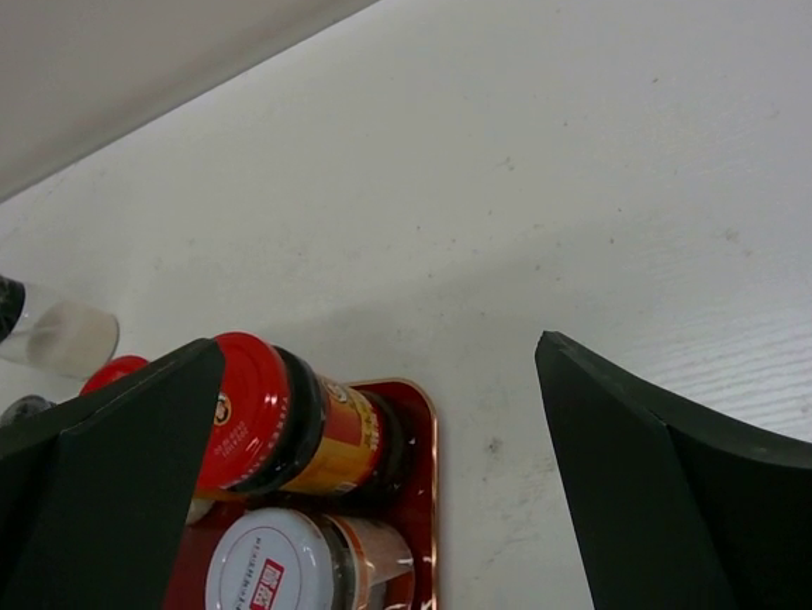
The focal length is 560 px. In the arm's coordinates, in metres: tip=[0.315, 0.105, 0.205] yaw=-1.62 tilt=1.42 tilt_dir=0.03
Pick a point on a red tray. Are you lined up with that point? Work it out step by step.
Red tray: at (411, 512)
Going straight down, the gripper lands at: (554, 467)
Error right in the image: about -0.081 m
Error up in the image: about -0.016 m
Image right, in the arm's axes = (cos(yaw), sin(yaw)) = (cos(-1.62), sin(-1.62)) = (-0.049, -0.999)
Image up, in the arm's axes = (-sin(yaw), cos(yaw)) = (0.999, -0.049)
Move = error right * image right + error up * image up = -0.081 * (-0.049, -0.999) + (-0.016) * (0.999, -0.049) = (-0.012, 0.082) m
Target = tip + move = (0.315, 0.105) + (-0.012, 0.082) = (0.303, 0.187) m
Length of the move = sqrt((-0.012)^2 + 0.082^2) = 0.083 m
Lined up (within 0.02 m)? 0.083 >= 0.02, so no
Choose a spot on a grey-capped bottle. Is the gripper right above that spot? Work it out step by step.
Grey-capped bottle: at (7, 317)
Going straight down, the gripper lands at: (554, 467)
Error right in the image: about -0.375 m
Error up in the image: about 0.133 m
Image right, in the arm's axes = (cos(yaw), sin(yaw)) = (cos(-1.62), sin(-1.62)) = (-0.049, -0.999)
Image up, in the arm's axes = (-sin(yaw), cos(yaw)) = (0.999, -0.049)
Move = error right * image right + error up * image up = -0.375 * (-0.049, -0.999) + 0.133 * (0.999, -0.049) = (0.151, 0.368) m
Target = tip + move = (0.315, 0.105) + (0.151, 0.368) = (0.466, 0.473) m
Length of the move = sqrt(0.151^2 + 0.368^2) = 0.398 m
Lined up (within 0.02 m)? 0.398 >= 0.02, so no
